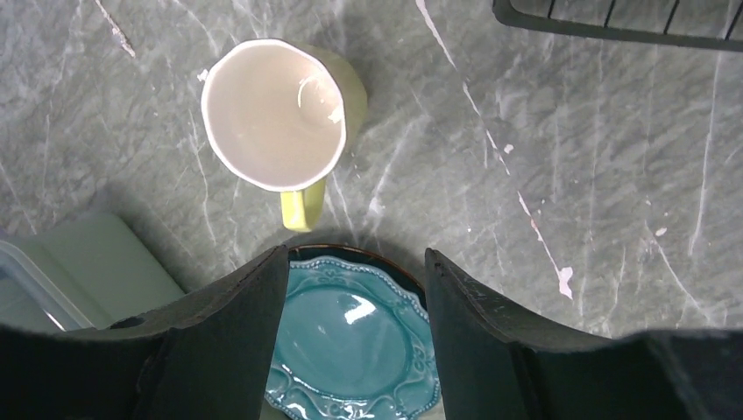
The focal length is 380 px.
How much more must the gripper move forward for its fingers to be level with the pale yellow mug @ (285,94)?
Roughly 18.1 cm ahead of the tips.

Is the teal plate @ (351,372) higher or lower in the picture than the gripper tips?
In the picture, the teal plate @ (351,372) appears lower than the gripper tips.

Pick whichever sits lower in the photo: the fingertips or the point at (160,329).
The point at (160,329) is lower in the photo.

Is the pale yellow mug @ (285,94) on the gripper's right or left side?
Confirmed: left.

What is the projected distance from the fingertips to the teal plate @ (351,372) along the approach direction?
About 3.3 cm, forward only.

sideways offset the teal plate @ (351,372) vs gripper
Best guess: 1.3 cm left.

